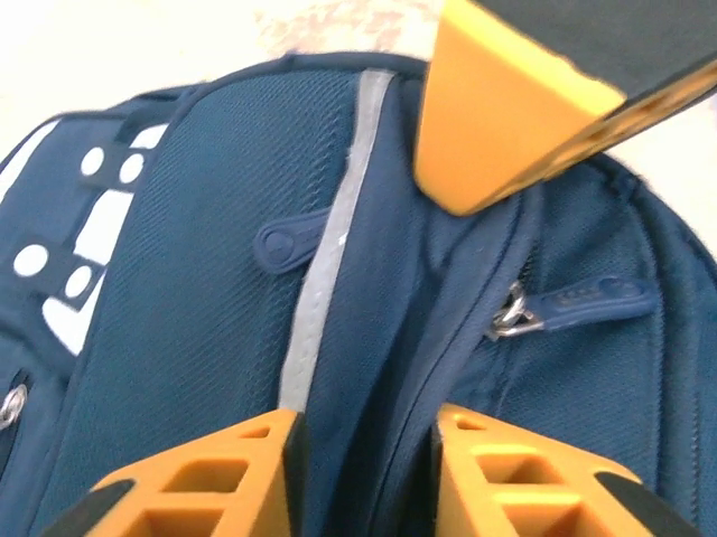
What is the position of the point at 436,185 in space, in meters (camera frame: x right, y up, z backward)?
(0.018, 0.018, -0.097)

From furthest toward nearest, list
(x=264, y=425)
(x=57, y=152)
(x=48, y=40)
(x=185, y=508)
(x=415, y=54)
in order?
(x=48, y=40), (x=415, y=54), (x=57, y=152), (x=264, y=425), (x=185, y=508)

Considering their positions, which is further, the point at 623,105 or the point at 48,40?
the point at 48,40

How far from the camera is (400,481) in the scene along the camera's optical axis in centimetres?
7.5

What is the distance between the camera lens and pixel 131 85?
0.43 m

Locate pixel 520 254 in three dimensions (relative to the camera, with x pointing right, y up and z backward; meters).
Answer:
(0.033, 0.002, -0.087)

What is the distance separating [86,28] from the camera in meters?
0.51

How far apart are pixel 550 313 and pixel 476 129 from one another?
0.04 metres

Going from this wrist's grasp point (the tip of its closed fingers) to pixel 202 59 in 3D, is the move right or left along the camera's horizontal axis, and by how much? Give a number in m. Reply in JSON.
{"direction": "left", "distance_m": 0.151}

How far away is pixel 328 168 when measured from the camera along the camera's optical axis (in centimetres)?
10.8

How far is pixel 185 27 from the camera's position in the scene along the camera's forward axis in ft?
1.53

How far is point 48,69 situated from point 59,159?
0.33 metres

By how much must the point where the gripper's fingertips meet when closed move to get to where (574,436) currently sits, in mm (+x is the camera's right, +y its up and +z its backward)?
(47, -3, -1)

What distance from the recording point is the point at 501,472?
0.07m

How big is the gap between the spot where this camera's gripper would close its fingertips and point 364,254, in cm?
3.7

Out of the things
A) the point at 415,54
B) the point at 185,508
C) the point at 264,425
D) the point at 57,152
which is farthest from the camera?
the point at 415,54

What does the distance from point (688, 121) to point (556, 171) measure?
0.27 meters

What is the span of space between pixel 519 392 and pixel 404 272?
36 mm

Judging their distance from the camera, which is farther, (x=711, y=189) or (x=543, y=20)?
(x=711, y=189)

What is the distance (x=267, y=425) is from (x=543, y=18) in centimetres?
8.5

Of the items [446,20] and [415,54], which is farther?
[415,54]

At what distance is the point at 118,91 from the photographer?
0.43 meters

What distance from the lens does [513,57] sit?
0.07 m

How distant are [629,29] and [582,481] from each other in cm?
6.7

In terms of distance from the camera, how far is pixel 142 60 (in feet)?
1.48

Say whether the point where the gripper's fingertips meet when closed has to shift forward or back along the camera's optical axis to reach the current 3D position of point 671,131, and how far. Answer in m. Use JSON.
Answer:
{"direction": "forward", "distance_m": 0.186}

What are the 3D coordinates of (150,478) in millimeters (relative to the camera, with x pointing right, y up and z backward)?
(-30, -32, -64)
